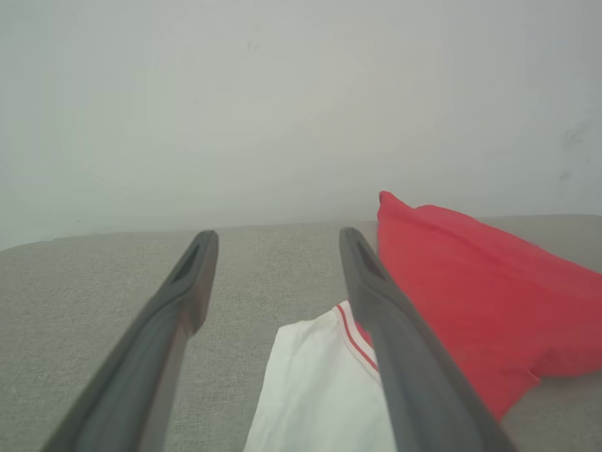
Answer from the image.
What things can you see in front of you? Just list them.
Red cloth, white cloth with red stripes, grey surface, pale wall, gripper fingers

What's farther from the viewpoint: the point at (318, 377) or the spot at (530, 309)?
spot at (530, 309)

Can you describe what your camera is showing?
Two dark gripper fingers reach over a grey surface where a red cloth and a white cloth with red stripes are lying, with a pale wall behind.

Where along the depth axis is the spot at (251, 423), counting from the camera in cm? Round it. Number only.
21

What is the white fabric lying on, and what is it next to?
It is lying on the grey surface, next to the red fabric.

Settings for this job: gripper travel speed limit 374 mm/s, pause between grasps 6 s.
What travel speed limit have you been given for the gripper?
The gripper's travel speed limit is 374 mm/s.

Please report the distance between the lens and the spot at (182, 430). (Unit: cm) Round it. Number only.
20

